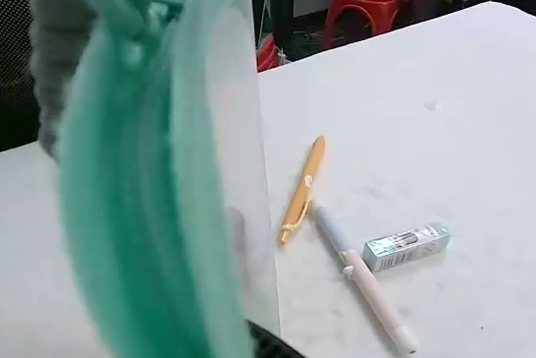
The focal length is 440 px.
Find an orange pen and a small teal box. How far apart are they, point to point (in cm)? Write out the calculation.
Orange pen: pixel (303, 188), depth ~ 36.3 cm
Small teal box: pixel (404, 245), depth ~ 30.4 cm
Gap across the image ~ 7.5 cm
Depth gap = 36.3 - 30.4 = 5.9 cm
Straight-line distance = sqrt(gap across the image**2 + depth gap**2) = sqrt(7.5**2 + 5.9**2) = 9.5 cm
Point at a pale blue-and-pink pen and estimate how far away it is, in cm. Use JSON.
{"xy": [365, 283], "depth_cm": 29.1}
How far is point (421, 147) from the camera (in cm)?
40.6
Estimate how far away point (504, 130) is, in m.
0.416
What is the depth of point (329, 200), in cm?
36.2
